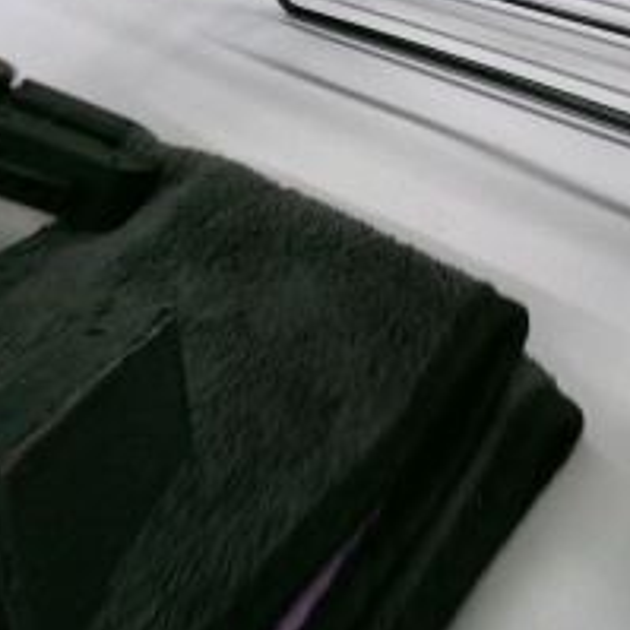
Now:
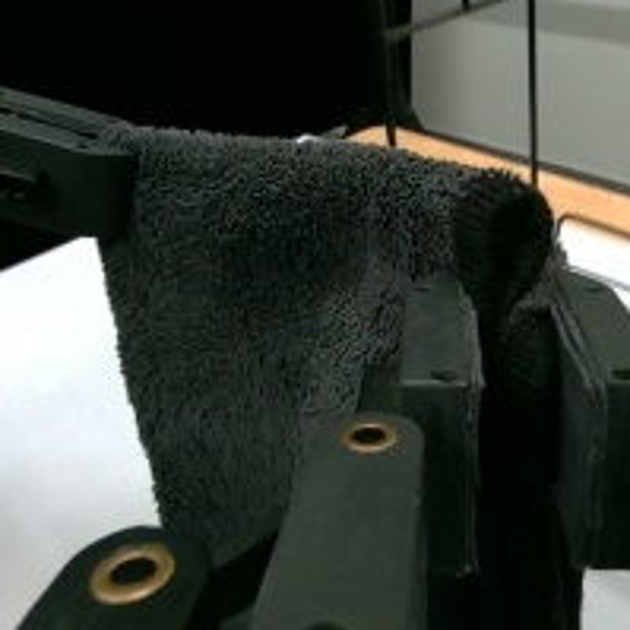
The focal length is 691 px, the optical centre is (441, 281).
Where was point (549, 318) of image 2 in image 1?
on the gripper
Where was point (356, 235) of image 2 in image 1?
moved
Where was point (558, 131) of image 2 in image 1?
out of view
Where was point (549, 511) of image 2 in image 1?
on the gripper
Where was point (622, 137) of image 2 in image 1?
out of view
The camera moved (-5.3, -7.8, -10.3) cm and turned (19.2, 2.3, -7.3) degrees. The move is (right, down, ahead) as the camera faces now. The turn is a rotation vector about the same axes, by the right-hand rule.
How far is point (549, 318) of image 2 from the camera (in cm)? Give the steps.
Match in image 1: it moves with the camera, so can't triangulate
Depth ≈ 9.6 cm
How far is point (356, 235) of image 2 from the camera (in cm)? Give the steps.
Match in image 1: it moved, so can't triangulate
Depth ≈ 12.5 cm
